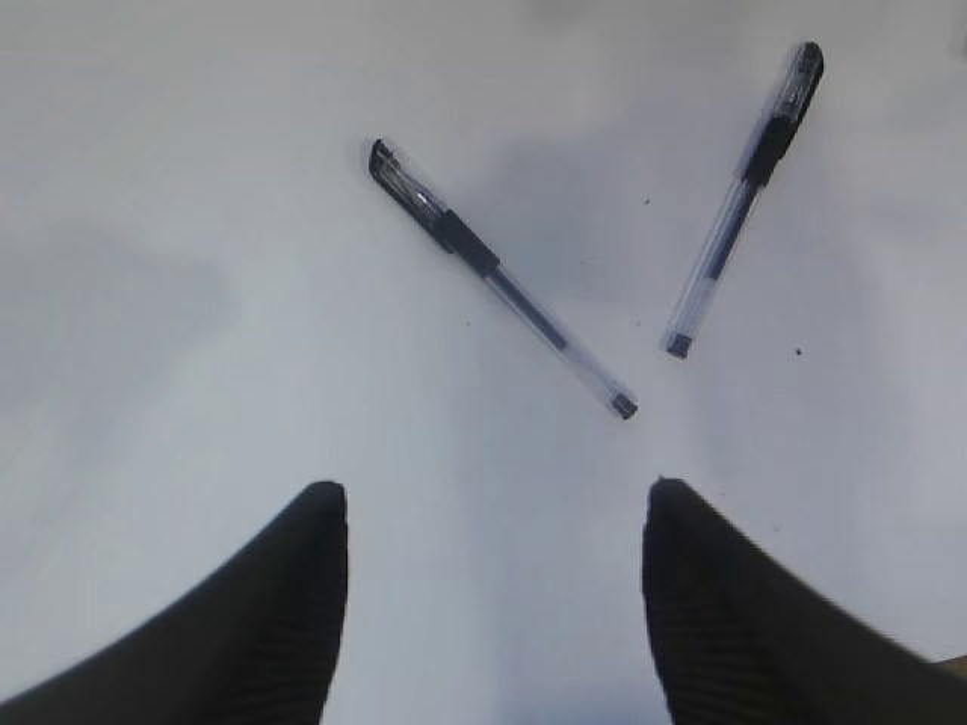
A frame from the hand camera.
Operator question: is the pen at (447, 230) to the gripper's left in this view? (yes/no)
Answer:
Yes
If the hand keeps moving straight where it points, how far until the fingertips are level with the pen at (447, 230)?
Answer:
Around 19.2 cm
